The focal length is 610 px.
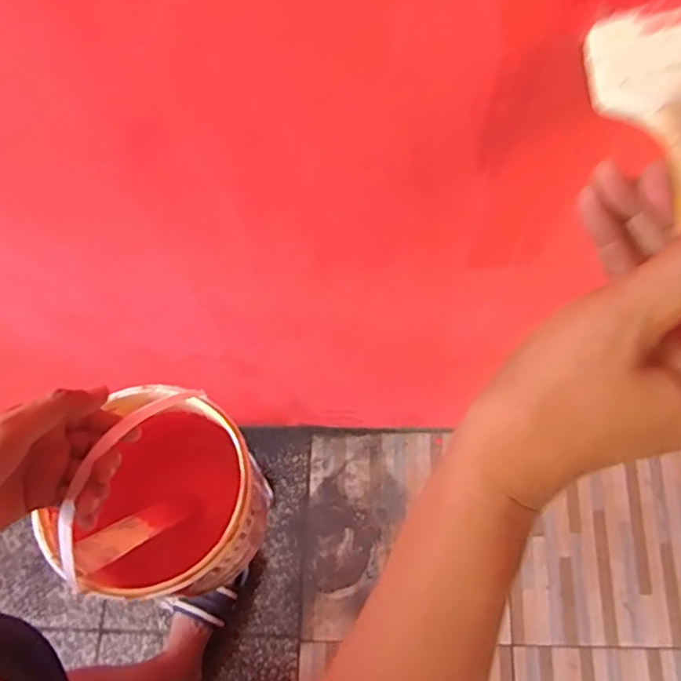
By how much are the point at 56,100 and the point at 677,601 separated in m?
1.36

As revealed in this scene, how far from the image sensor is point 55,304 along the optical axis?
0.71 metres

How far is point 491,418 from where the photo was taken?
0.22 m

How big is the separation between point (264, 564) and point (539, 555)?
1.831 ft

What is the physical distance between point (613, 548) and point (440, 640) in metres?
1.19

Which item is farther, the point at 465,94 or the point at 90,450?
the point at 90,450

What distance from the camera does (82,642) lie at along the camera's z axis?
131.3cm

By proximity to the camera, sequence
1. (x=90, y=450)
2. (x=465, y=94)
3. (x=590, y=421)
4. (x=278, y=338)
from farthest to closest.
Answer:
1. (x=278, y=338)
2. (x=90, y=450)
3. (x=465, y=94)
4. (x=590, y=421)

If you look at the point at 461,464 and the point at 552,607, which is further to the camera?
the point at 552,607

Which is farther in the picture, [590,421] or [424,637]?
[424,637]

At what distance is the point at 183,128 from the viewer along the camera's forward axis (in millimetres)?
387

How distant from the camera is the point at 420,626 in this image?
0.24 m

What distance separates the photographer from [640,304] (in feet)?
0.62

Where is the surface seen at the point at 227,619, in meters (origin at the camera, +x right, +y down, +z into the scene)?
(-0.220, 0.548, 1.248)

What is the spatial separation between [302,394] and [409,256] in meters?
0.56

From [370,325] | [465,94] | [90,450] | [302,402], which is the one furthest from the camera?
[302,402]

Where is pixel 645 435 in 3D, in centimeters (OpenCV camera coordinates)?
(10.1, 3.2, 19.8)

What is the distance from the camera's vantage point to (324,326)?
720 millimetres

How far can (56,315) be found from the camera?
0.73 m

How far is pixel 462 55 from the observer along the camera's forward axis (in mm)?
314

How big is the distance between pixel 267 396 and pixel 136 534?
481 mm

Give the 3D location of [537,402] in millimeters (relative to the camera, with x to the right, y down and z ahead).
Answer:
(67, 21, 206)

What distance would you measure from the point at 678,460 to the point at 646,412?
126.7 cm
